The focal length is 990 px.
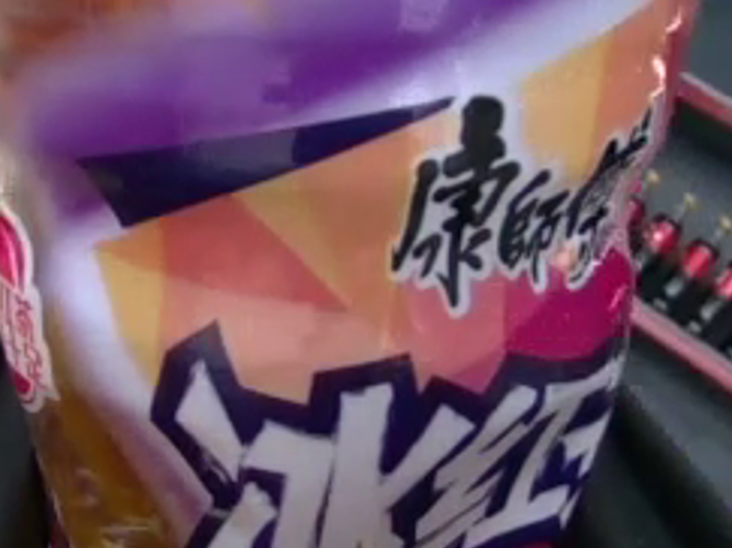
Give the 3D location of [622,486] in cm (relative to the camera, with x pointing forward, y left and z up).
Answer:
(9.6, -2.4, -2.0)

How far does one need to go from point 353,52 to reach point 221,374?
0.081 ft

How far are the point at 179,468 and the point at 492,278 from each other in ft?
0.091

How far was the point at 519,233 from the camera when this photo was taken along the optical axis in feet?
0.239

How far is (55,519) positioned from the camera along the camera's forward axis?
0.291ft

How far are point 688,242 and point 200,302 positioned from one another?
2.062 m

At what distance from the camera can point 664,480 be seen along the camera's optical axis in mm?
96

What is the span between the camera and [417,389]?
0.244 feet

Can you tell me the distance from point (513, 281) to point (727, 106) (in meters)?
2.050

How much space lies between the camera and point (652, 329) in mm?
1898

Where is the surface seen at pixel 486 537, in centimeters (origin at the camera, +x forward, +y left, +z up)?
(8.5, -1.0, -2.3)

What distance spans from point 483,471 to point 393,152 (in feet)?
0.097

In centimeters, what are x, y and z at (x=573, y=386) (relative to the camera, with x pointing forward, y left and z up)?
(8.3, -1.7, -1.0)

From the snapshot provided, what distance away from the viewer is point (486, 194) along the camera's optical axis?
0.230 ft

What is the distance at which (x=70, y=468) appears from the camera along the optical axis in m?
0.080

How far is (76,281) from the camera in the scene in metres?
0.070

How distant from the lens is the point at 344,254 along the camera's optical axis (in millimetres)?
68
